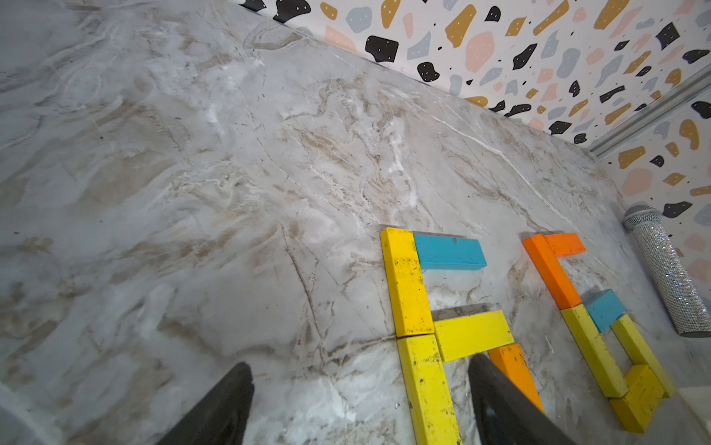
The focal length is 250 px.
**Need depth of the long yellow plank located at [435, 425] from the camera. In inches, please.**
6.8 in

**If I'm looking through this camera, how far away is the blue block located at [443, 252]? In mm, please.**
250 mm

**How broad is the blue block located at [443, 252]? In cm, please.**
3.1 cm

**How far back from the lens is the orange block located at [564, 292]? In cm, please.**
30.3 cm

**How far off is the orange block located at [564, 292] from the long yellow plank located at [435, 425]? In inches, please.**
9.6 in

